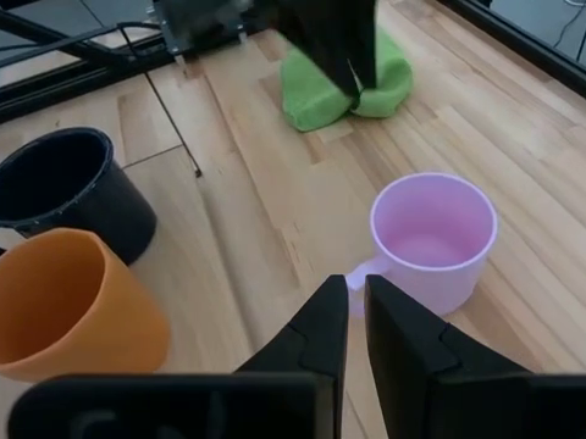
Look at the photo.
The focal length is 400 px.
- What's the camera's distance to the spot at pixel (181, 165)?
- 43.1cm
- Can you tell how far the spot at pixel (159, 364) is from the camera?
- 29.3cm
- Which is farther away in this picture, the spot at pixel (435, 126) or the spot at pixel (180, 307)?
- The spot at pixel (435, 126)
